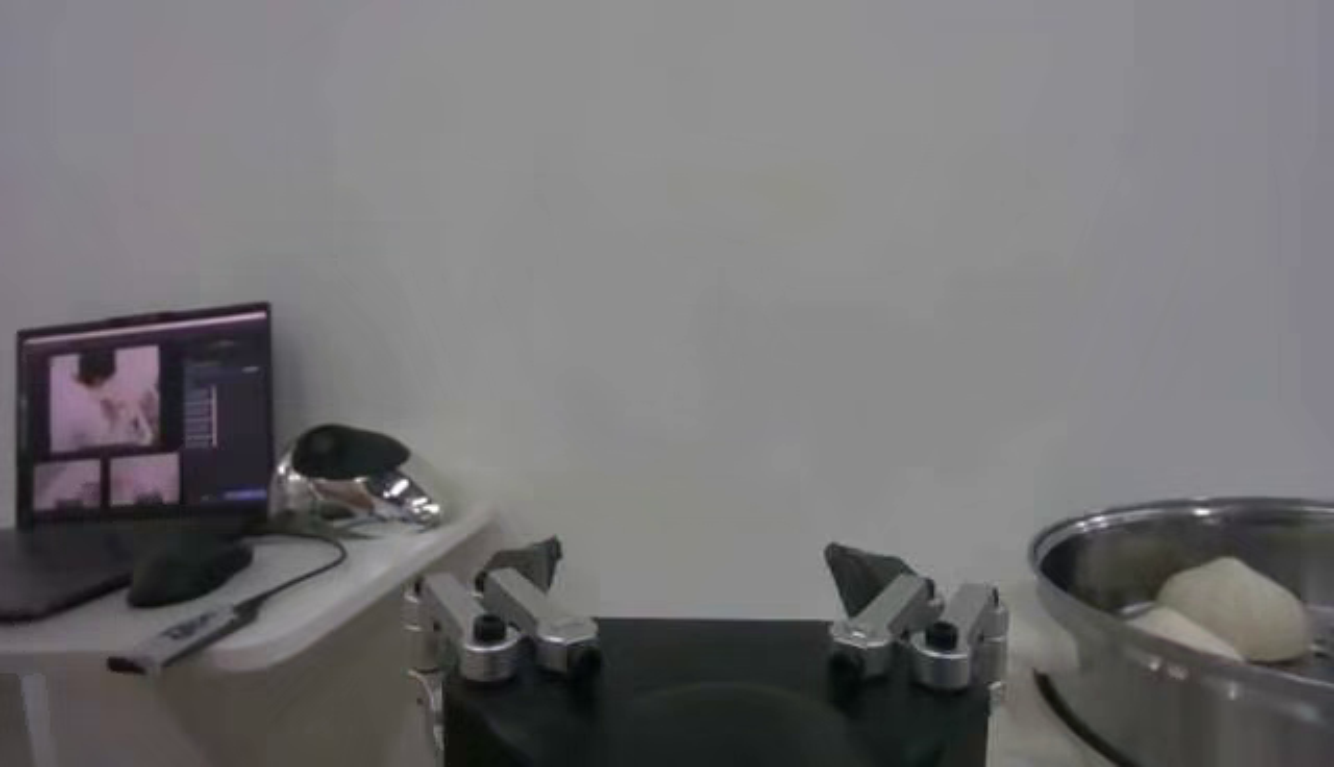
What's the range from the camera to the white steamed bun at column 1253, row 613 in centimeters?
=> 41.2 centimetres.
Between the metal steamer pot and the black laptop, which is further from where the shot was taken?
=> The more distant is the black laptop.
